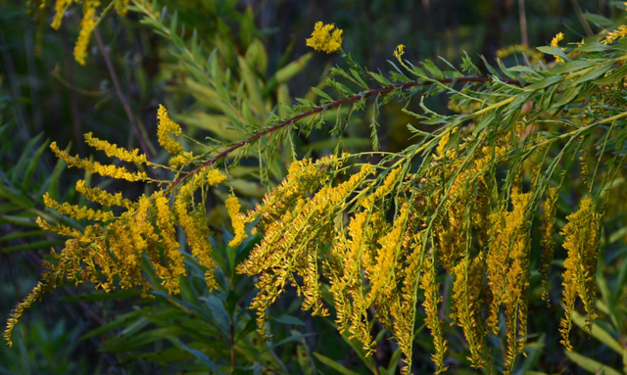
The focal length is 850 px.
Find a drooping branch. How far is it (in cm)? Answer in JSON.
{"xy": [323, 109], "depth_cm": 56.3}
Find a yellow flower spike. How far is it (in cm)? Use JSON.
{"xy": [579, 265], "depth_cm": 54.1}
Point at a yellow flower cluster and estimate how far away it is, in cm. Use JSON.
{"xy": [126, 231], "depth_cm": 53.8}
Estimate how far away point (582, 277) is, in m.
0.539
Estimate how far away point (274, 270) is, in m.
0.530
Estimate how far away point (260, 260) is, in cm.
52.5
